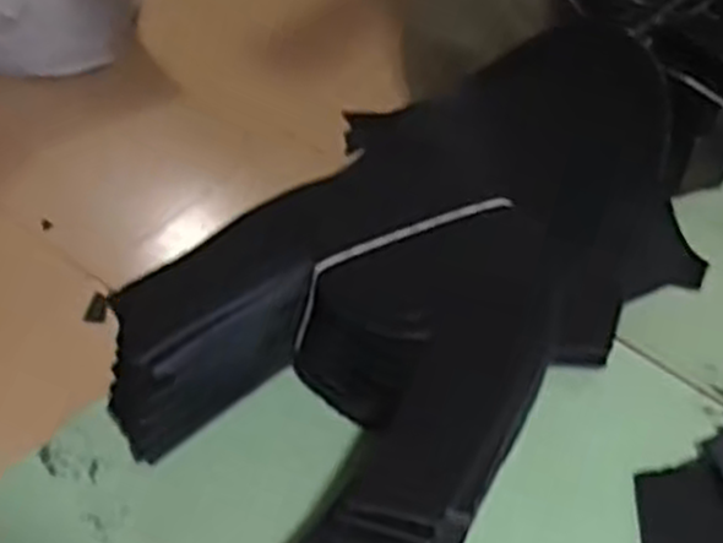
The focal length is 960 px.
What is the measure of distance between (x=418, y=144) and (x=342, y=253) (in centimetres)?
19.1

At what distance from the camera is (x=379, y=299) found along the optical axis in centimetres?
57.7

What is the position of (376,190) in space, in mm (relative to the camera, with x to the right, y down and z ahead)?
(11, -53, 642)

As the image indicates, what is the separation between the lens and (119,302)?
557 millimetres

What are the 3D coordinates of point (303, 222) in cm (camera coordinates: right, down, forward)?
(-3.5, -2.9, 59.7)

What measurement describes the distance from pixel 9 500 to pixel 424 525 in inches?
9.99

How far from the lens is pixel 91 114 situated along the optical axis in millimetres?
1906

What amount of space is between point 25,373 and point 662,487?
134.4 centimetres

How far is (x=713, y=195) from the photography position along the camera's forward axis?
78.0cm

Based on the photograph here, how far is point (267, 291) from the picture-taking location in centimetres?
57.0

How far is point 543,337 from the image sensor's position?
1.774 ft

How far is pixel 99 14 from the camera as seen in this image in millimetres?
1970

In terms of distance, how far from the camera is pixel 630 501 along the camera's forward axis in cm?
58.1

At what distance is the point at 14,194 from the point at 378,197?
1284 millimetres

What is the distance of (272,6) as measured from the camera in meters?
2.204

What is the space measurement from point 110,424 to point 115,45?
159.7 centimetres

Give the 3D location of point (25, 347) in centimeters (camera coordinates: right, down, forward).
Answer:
(-58.0, 13.4, 169.3)

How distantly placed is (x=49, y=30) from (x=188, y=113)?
295 mm
